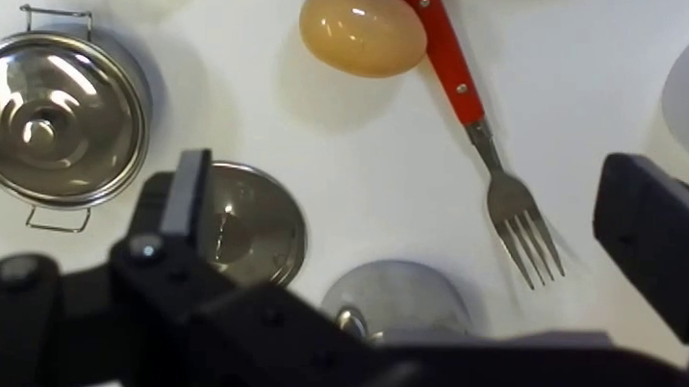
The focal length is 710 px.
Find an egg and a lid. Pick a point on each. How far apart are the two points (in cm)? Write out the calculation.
Egg: at (360, 26), depth ≈ 32.1 cm
Lid: at (52, 110), depth ≈ 34.8 cm
Gap across the image ≈ 15.3 cm
Depth gap = 34.8 − 32.1 = 2.7 cm
Total distance = √(gap across the image² + depth gap²) = √(15.3² + 2.7²) = 15.5 cm
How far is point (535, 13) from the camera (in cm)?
35.2
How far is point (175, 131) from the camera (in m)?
0.393
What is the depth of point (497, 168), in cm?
38.0
